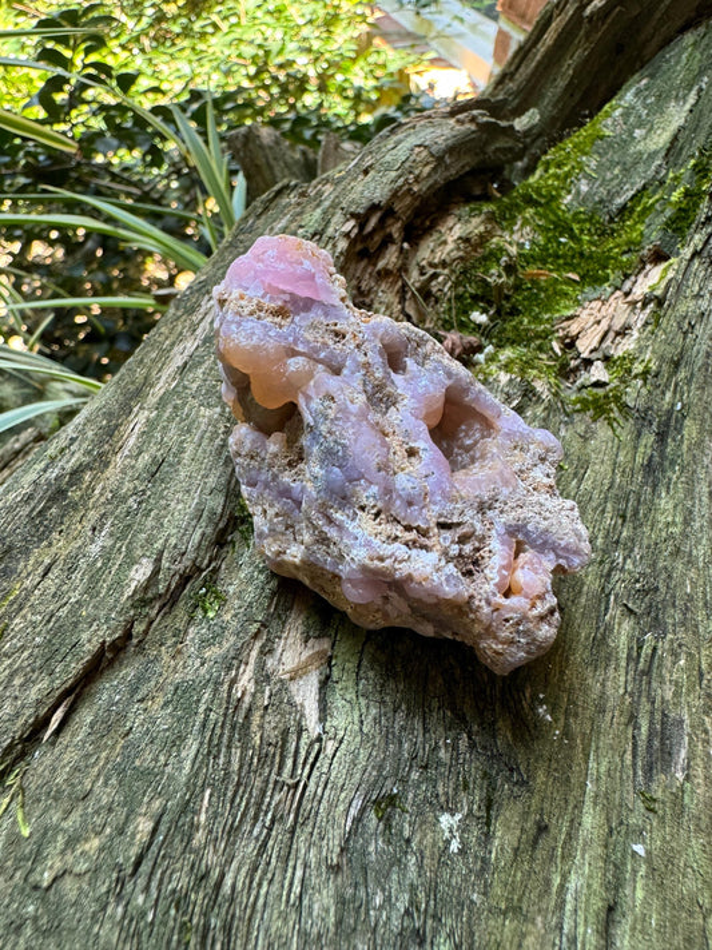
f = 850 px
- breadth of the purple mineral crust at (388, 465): 45 mm
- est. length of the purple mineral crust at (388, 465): 80 mm
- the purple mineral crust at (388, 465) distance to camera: 133 mm
